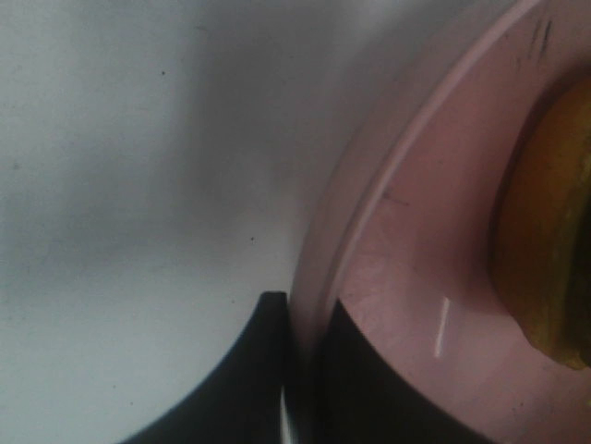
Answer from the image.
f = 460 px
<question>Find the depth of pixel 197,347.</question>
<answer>16.4 cm</answer>
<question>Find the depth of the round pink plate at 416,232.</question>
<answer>12.9 cm</answer>
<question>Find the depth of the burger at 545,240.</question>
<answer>12.8 cm</answer>
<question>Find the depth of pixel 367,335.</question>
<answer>12.8 cm</answer>
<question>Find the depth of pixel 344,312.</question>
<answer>10.2 cm</answer>
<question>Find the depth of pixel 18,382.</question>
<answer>14.7 cm</answer>
